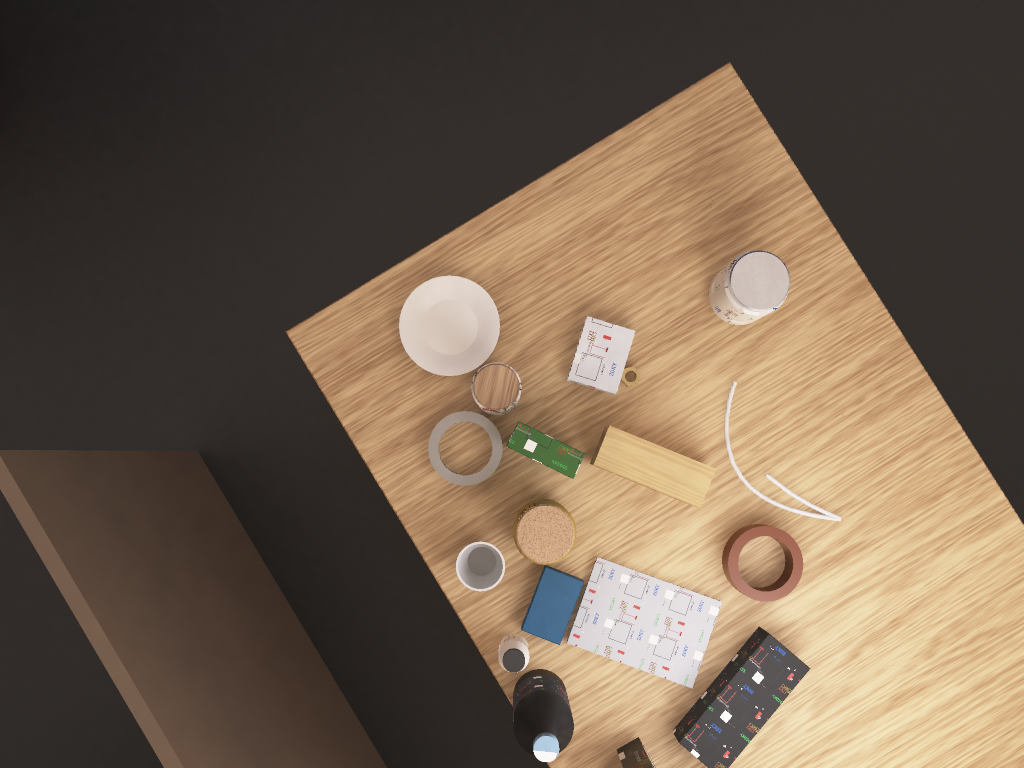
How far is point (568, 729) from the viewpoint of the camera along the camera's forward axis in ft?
4.867

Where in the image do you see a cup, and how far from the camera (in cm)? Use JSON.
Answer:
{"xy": [480, 566], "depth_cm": 169.3}

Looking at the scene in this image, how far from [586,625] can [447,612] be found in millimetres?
713

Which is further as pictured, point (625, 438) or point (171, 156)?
point (171, 156)

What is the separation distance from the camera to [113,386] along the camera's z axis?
237.3cm

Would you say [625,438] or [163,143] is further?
[163,143]

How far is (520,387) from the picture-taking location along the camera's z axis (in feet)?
5.244

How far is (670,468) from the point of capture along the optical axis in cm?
162.5

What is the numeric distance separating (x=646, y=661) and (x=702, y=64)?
50.40 inches

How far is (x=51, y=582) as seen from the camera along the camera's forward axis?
2.351 meters

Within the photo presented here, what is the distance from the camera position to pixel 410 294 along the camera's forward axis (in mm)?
1698

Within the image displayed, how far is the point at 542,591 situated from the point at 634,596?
132mm

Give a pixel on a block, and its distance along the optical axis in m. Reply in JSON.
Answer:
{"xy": [653, 466], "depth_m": 1.625}

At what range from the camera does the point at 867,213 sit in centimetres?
239.5

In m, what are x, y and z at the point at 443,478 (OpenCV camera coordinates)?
(-0.096, 0.132, 1.680)

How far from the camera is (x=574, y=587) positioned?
1.665 metres

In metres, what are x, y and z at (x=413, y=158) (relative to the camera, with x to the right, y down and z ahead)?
(-0.197, -0.452, 2.400)

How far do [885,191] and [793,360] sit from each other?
842 mm
